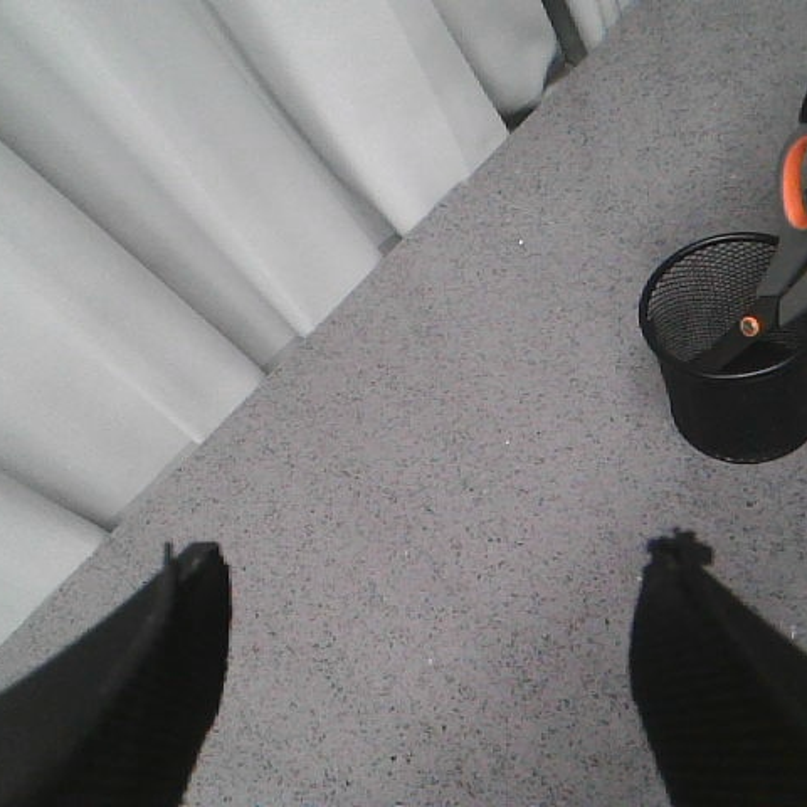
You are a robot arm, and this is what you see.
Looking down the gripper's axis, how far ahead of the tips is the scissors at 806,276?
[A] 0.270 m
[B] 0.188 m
A
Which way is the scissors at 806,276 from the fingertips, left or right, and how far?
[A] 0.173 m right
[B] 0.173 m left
A
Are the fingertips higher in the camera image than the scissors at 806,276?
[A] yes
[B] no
B
